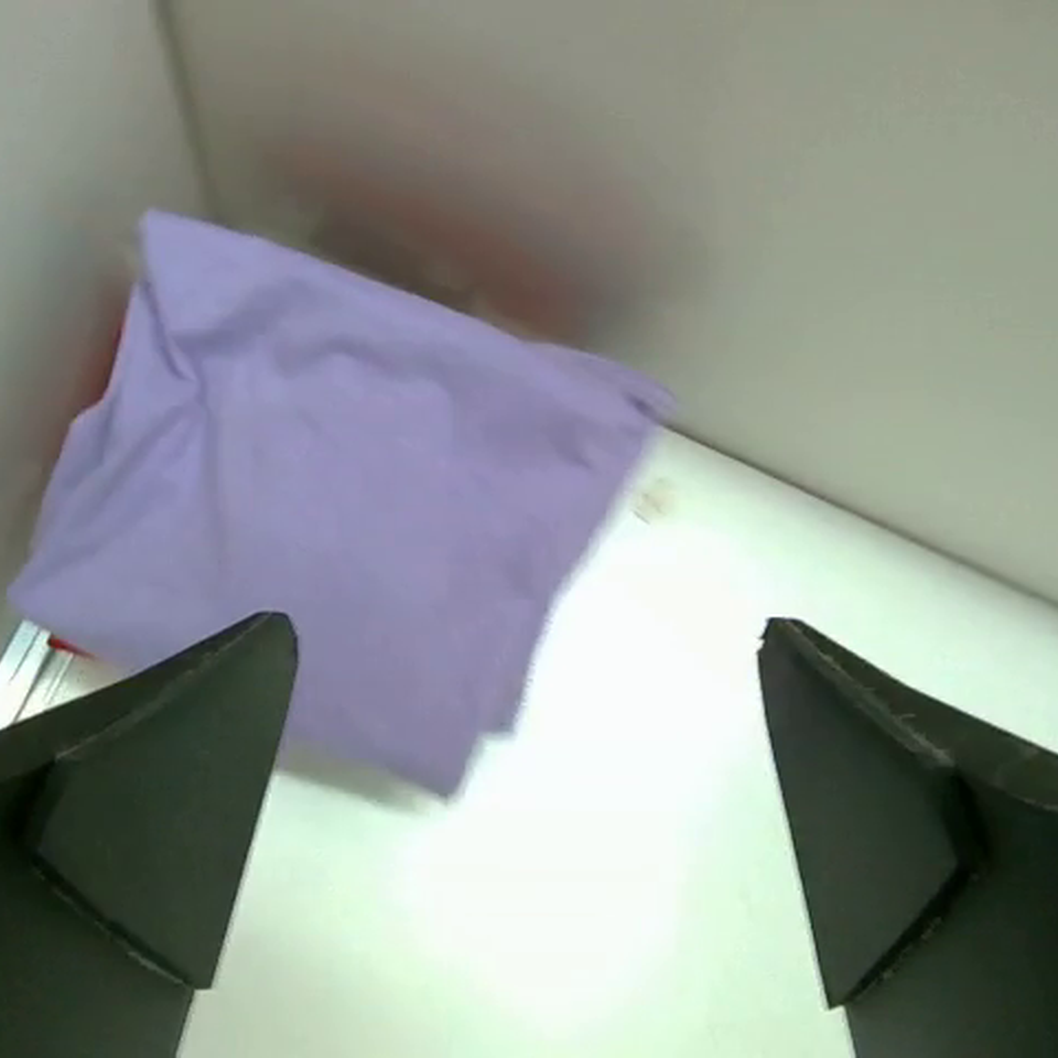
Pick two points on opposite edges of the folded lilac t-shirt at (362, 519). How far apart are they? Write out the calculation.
Real size ≈ 23.9 cm
Edges: (78, 418), (561, 591)
Size in the image = √((561 - 78)² + (591 - 418)²) = 513 px
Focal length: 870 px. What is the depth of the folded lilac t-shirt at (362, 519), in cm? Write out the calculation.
Distance = focal length × real size / size in the image = 870 × 23.9 / 513 = 40.5 cm
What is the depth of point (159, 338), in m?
0.40
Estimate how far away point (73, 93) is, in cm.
37.0
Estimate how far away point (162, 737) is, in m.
0.10
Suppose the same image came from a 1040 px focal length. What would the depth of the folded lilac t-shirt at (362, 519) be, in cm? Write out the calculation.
Distance = focal length × real size / size in the image = 1040 × 23.9 / 513 = 48.5 cm
